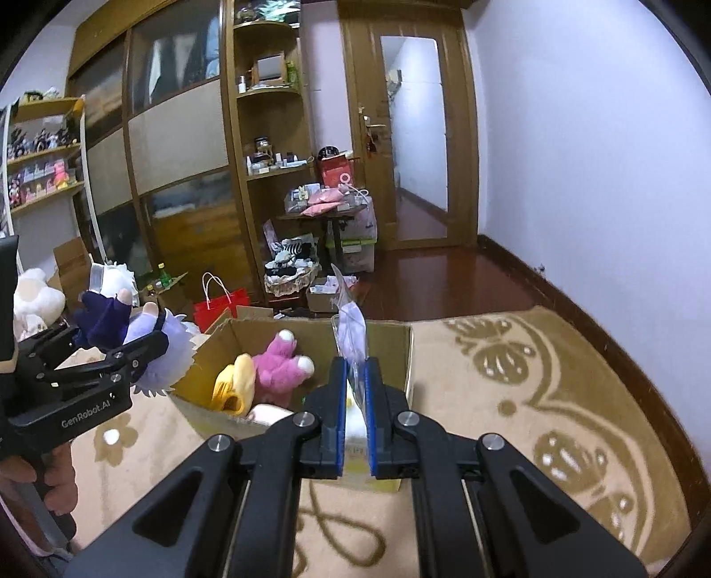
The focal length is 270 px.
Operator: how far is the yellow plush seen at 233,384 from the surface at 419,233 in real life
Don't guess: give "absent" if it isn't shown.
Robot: 200.5 centimeters.
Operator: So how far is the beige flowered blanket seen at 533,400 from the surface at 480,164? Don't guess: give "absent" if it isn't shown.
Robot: 196.3 centimeters.
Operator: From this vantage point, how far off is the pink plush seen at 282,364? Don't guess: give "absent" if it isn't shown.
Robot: 30.1 centimeters.
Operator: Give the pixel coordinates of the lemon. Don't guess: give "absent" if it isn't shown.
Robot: absent
